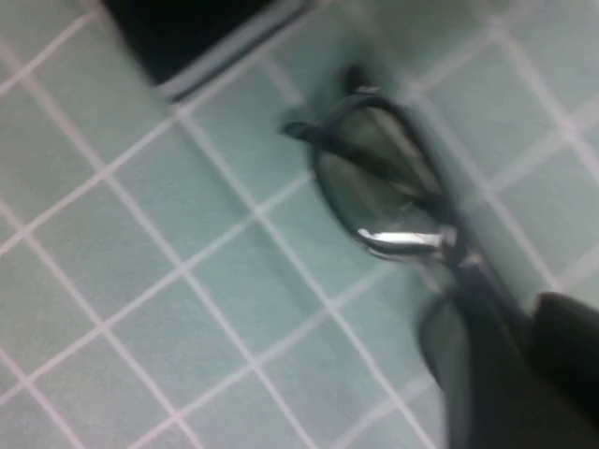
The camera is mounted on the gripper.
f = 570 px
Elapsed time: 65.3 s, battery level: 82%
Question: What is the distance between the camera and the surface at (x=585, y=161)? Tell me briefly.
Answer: 23.3 centimetres or so.

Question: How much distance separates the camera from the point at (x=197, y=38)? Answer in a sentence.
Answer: That's 21.1 centimetres.

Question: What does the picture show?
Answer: A blurry pair of dark-framed glasses lies on a green tiled surface, with a dark object at the top and dark gripper parts at the lower right.

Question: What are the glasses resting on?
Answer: The glasses are on the green tiled surface.

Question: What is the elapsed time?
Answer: The elapsed time is 65.3 s.

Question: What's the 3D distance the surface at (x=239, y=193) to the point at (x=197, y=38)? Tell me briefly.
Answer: About 6.0 centimetres apart.

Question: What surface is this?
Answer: Green tiles with pale grout lines

